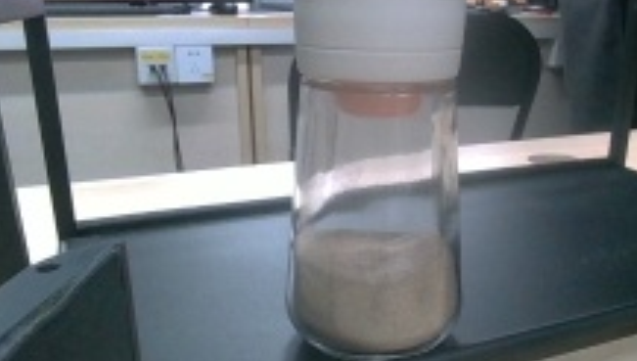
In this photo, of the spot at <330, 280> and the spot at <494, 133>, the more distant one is the spot at <494, 133>.
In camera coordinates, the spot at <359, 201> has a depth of 25.6cm.
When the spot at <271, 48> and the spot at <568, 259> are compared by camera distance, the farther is the spot at <271, 48>.
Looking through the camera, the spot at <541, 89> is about 226.9cm away.
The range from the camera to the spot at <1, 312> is 7.4cm.
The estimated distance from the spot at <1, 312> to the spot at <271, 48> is 190.8cm.
